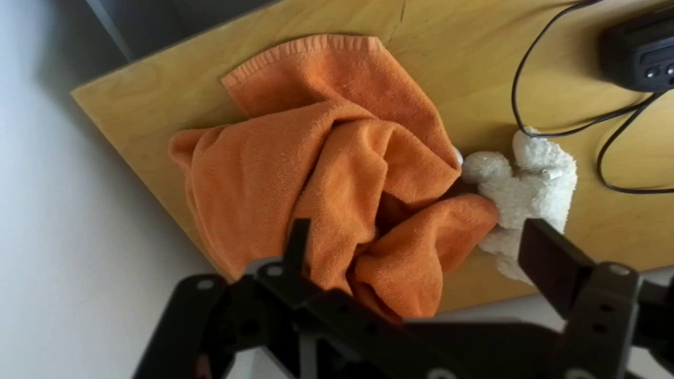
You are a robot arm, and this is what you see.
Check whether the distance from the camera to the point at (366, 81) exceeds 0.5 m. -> no
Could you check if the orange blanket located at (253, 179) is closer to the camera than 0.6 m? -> yes
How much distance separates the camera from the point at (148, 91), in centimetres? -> around 37.7 cm
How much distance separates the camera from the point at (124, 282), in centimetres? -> around 46.2 cm
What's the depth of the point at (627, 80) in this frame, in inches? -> around 13.2 in
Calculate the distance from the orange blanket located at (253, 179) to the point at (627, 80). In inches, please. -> around 13.3 in
